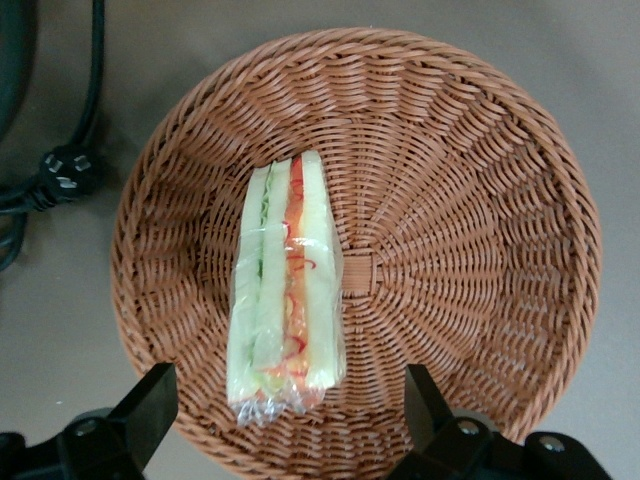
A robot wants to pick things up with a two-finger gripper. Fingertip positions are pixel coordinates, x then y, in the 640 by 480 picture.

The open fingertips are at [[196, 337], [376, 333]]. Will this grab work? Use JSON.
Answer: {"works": true}

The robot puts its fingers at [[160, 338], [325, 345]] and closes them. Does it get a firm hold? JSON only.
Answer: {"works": false, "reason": "finger_hits_object"}

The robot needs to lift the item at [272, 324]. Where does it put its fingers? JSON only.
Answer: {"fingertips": [[198, 333], [367, 286]]}

